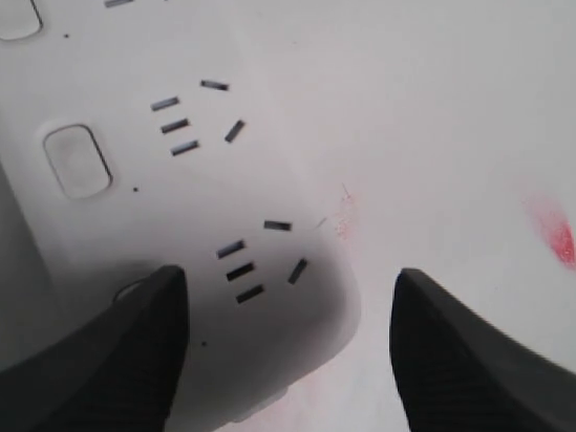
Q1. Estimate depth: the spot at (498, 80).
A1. 20.0 centimeters.

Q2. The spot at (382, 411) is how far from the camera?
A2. 17.5 centimeters.

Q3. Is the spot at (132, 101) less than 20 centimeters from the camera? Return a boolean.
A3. True

